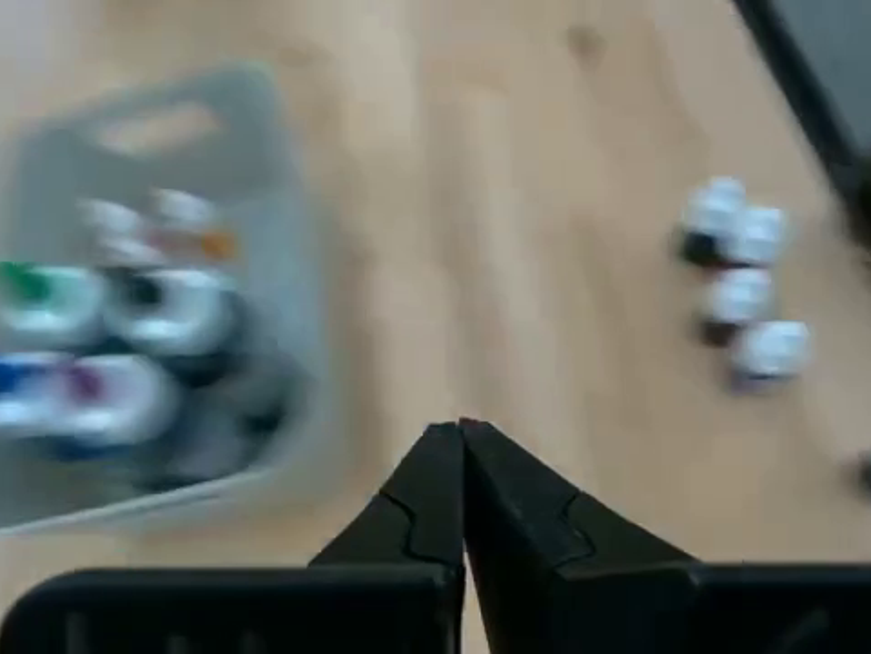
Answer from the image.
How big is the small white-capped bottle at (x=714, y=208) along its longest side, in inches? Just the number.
1.5

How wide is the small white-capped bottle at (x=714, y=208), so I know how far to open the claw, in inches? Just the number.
0.8

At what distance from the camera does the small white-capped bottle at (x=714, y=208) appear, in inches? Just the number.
9.6

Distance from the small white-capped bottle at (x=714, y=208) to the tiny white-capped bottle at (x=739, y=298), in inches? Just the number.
1.7

